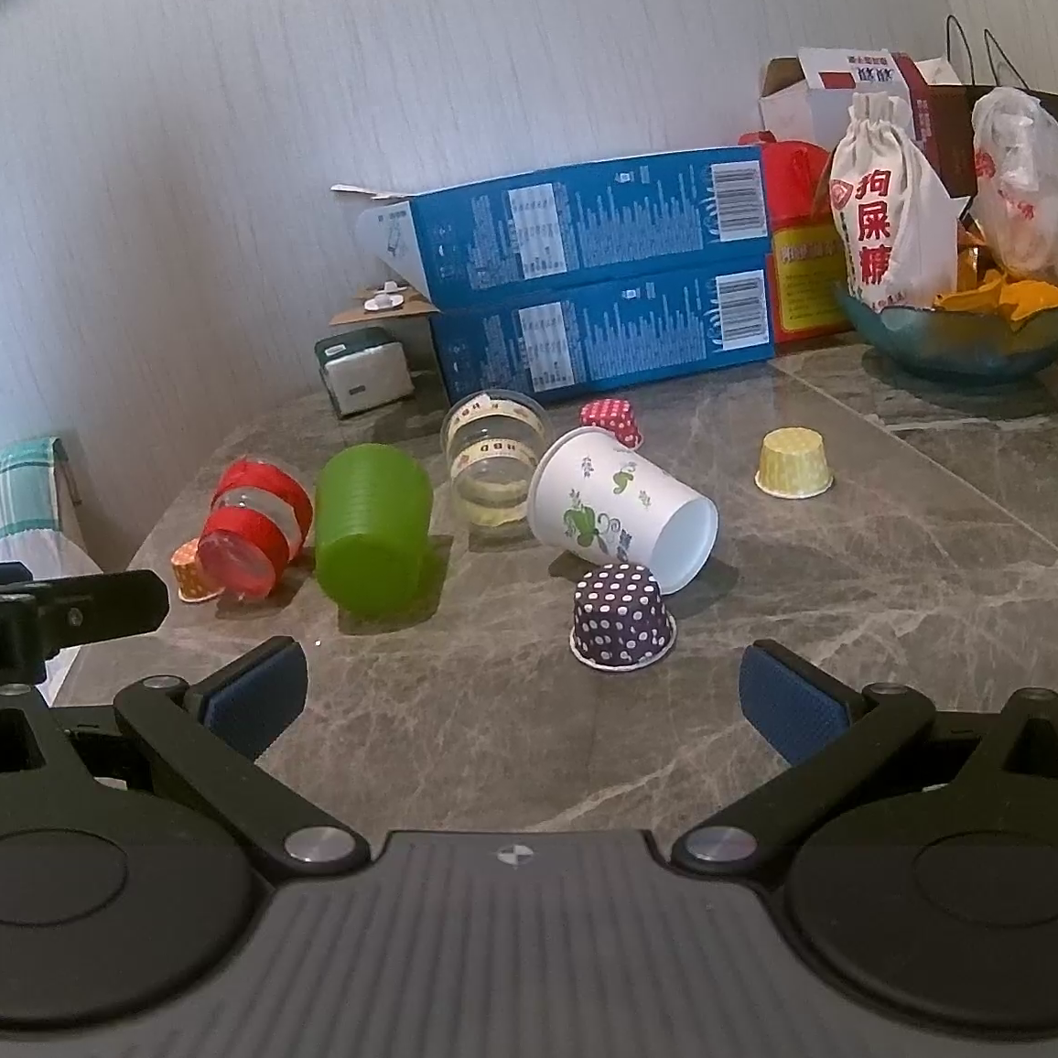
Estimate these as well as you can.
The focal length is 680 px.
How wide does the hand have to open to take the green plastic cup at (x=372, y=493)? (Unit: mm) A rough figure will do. 61 millimeters
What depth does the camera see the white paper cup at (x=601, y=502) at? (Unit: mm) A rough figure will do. 328 millimeters
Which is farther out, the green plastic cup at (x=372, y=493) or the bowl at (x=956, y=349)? The bowl
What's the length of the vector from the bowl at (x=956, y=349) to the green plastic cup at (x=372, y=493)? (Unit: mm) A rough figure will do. 426 millimeters
